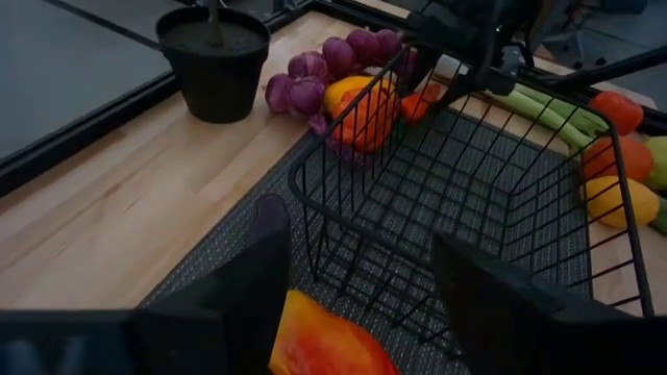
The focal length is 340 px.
Compute the lateral displacement of the yellow fruit near x=644, y=218 from the center of the fingertips.
1. right 34.3 cm
2. left 34.3 cm
1

Find the distance between the carrot near x=413, y=115 and the camera.
1. 30.5 cm
2. 99.1 cm
3. 45.2 cm
4. 66.9 cm
3

How much do the fingers need to go left or right to get in line with the carrot near x=413, y=115?
1. right 9.2 cm
2. left 9.2 cm
1

How far forward of the tool tip is the yellow fruit near x=644, y=218, along the tool axis?
1. 25.4 cm
2. 16.2 cm
1

